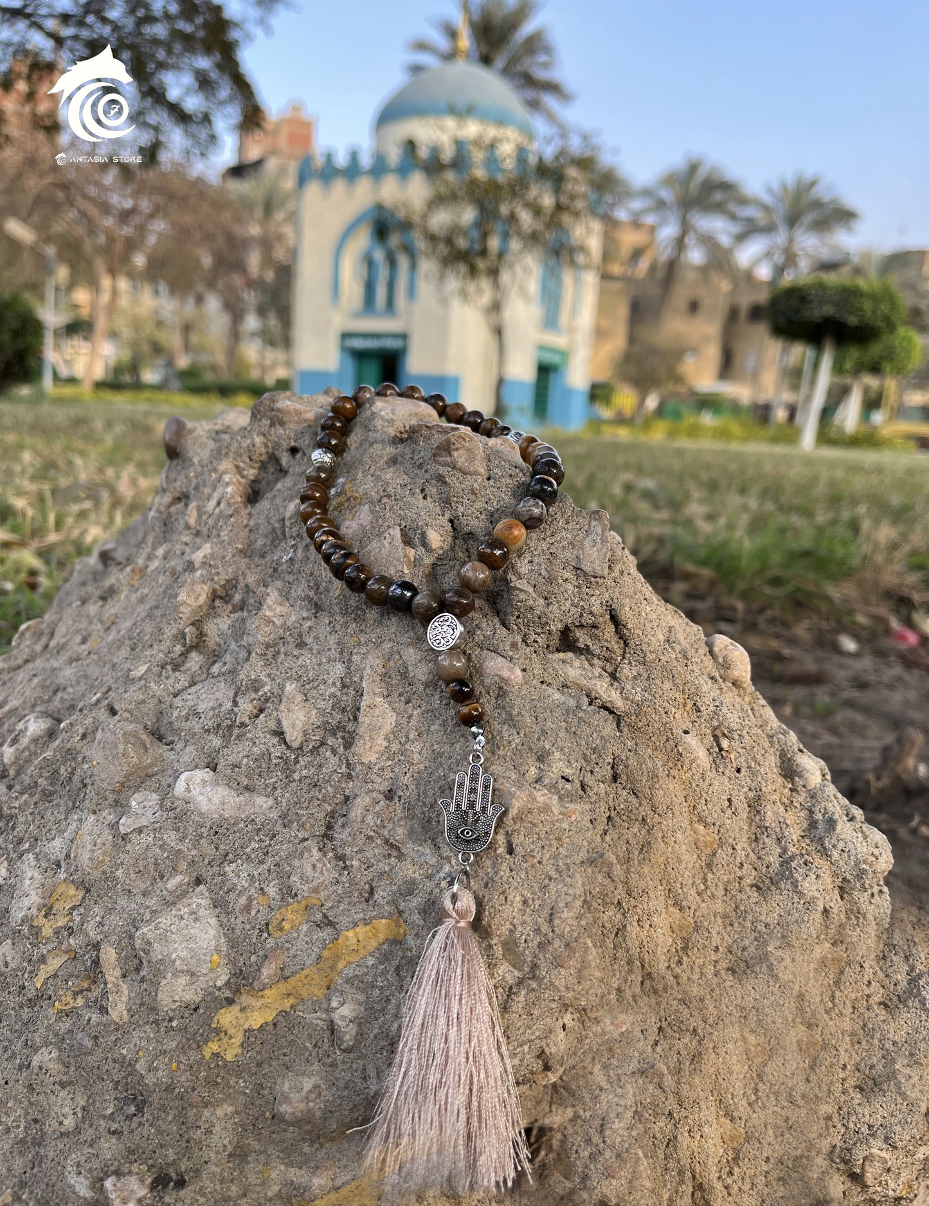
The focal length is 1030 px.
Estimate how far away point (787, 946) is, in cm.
31.9
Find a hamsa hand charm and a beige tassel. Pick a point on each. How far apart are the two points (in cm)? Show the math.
Hamsa hand charm: pixel (470, 812), depth ≈ 30.8 cm
Beige tassel: pixel (449, 1076), depth ≈ 28.1 cm
Offset in the image plane ≈ 6.7 cm
Depth offset = 30.8 - 28.1 = 2.7 cm
Distance = sqrt(offset in the image plane^2 + depth offset^2) = sqrt(6.7^2 + 2.7^2) = 7.2 cm
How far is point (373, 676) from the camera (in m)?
0.339
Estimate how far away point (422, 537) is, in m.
0.364
